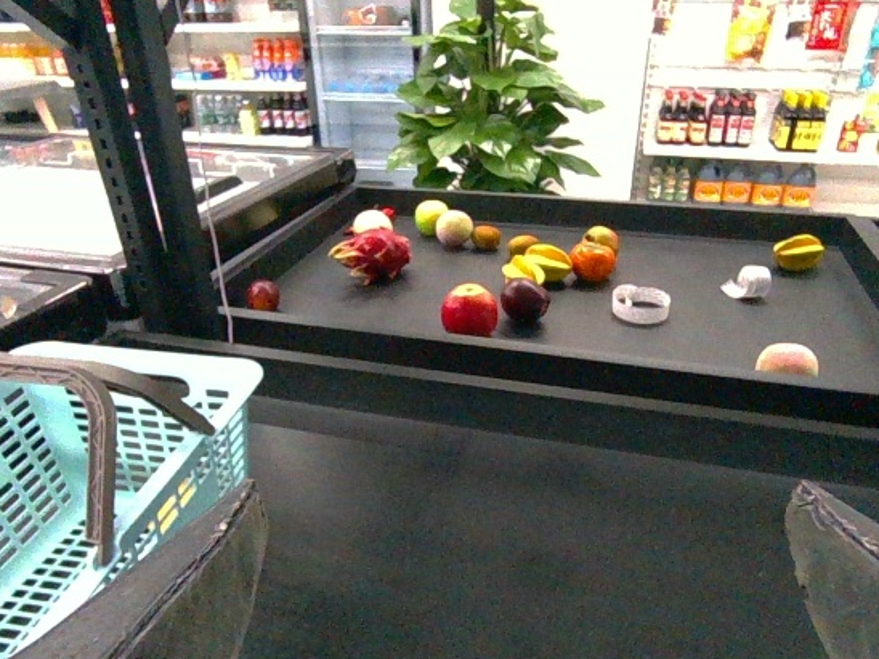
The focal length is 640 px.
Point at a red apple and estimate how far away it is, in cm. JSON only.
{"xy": [470, 305], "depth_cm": 103.3}
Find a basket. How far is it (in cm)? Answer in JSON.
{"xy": [29, 553], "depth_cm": 5.8}
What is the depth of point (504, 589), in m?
0.62
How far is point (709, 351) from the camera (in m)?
1.01
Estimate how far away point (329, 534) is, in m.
0.68
